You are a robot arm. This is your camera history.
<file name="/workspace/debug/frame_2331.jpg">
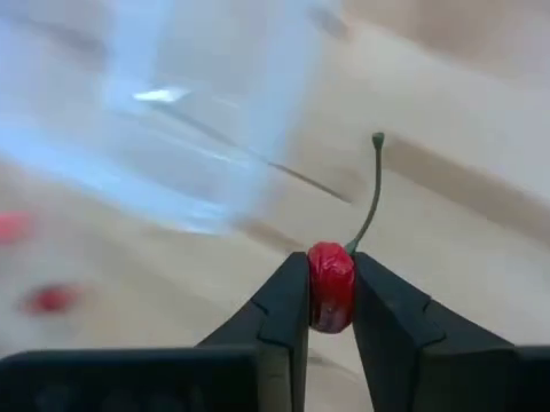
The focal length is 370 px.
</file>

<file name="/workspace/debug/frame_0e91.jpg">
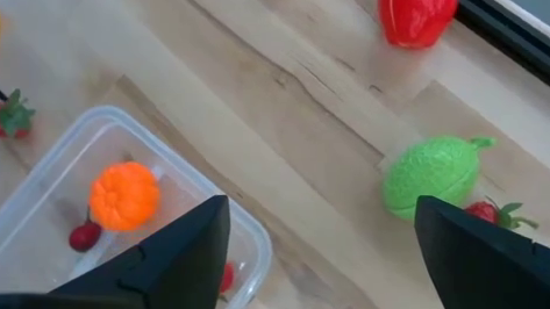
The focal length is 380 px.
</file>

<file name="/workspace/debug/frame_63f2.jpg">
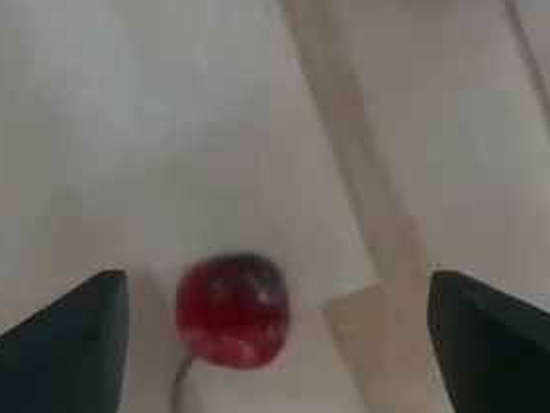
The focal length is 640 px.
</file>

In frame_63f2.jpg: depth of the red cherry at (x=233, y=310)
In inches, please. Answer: 4.9 in
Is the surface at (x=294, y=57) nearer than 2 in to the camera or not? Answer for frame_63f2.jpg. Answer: No
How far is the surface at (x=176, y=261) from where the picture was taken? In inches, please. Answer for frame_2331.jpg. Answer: 10.0 in
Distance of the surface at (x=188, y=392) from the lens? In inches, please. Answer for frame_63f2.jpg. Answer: 5.3 in
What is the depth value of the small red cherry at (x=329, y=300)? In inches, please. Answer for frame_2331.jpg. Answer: 3.6 in
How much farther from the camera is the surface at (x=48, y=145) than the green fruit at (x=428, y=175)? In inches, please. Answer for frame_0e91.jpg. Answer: 4.2 in
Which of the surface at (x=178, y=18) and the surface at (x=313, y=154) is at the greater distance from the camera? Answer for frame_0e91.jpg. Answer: The surface at (x=178, y=18)
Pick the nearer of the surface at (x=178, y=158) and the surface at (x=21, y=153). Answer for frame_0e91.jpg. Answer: The surface at (x=178, y=158)
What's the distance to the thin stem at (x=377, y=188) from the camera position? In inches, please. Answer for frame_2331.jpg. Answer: 8.1 in
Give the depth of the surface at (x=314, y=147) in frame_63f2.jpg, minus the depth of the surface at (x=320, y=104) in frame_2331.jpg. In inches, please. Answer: -3.1 in
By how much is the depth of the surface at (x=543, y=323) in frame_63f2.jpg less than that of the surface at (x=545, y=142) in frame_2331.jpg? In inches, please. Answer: 3.4 in
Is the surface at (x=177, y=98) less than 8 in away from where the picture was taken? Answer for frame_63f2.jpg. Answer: Yes
